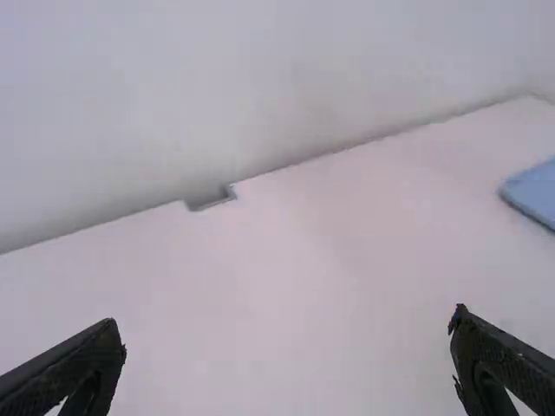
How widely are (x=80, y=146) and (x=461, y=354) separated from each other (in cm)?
39.5

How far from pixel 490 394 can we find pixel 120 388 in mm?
279

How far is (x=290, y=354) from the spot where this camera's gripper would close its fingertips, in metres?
0.23

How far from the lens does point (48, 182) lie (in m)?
0.36

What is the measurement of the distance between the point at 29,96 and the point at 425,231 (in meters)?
0.45

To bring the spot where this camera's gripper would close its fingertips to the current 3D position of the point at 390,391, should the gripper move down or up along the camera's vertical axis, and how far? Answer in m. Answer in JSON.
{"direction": "down", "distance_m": 0.117}

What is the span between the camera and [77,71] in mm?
318

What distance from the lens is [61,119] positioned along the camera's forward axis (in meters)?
0.34

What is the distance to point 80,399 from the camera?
8.1cm

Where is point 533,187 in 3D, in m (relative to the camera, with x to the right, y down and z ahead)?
(0.386, -0.037, 0.520)

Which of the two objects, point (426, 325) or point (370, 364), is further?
point (426, 325)

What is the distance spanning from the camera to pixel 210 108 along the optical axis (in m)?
0.41

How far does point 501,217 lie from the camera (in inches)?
18.23

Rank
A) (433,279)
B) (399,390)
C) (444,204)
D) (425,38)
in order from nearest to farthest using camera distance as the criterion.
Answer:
(399,390)
(433,279)
(444,204)
(425,38)

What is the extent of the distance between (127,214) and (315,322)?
28.0 cm

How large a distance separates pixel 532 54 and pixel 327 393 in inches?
31.99

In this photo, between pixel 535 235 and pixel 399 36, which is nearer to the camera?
pixel 535 235

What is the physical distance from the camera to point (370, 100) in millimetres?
544

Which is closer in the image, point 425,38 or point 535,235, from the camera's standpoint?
point 535,235

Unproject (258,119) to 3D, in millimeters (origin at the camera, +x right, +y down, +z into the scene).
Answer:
(-35, -125, 458)

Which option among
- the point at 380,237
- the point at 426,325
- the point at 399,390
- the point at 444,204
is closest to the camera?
the point at 399,390

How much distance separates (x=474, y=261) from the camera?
39.8cm

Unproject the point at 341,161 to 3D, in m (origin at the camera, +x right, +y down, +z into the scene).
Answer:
(0.089, -0.079, 0.537)

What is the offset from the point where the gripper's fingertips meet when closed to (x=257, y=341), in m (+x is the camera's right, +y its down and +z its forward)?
(-0.026, 0.083, 0.212)

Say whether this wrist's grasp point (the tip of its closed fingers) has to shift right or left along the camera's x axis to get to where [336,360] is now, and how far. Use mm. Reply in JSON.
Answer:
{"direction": "right", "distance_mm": 45}

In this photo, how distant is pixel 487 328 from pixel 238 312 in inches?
10.73

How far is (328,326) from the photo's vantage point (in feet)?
1.06
